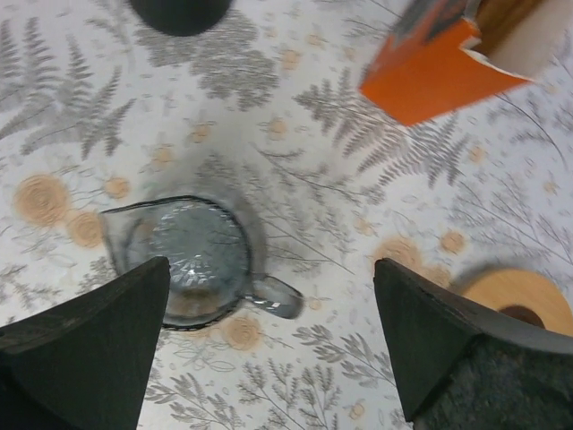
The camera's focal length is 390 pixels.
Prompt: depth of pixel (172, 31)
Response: Roughly 301 mm

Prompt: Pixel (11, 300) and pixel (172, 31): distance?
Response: Roughly 242 mm

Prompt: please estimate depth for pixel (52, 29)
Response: Roughly 292 mm

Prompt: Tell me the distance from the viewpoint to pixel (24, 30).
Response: Roughly 289 mm

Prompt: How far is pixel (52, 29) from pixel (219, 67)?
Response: Roughly 131 mm

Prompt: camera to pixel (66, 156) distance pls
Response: Roughly 293 mm

